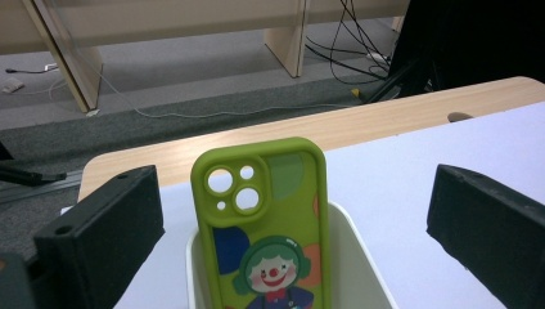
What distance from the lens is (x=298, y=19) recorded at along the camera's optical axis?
1553mm

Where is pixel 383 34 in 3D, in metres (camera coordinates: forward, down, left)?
(2.282, -0.994, -0.921)

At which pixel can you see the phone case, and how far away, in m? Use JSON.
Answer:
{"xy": [268, 225], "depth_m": 0.162}

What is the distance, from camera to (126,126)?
1419 millimetres

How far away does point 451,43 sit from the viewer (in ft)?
4.16

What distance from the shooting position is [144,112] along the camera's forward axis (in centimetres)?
150.7

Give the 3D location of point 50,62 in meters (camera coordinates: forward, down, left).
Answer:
(1.860, -0.622, 1.488)

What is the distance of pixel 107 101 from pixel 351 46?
5.567 ft

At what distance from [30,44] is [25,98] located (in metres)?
0.53

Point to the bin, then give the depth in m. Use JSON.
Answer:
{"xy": [359, 256], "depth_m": 0.161}

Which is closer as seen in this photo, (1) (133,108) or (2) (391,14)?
(1) (133,108)

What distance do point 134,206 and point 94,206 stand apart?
1.1 cm

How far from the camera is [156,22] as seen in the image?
132.6 cm

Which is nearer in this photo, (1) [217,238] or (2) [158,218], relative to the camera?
(2) [158,218]

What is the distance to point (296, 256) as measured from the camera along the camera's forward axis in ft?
0.56

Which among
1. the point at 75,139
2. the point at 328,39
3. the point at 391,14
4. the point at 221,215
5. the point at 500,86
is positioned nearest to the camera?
the point at 221,215

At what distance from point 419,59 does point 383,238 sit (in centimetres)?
134.5

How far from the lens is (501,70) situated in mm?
1121

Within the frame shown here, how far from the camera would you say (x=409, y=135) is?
377mm
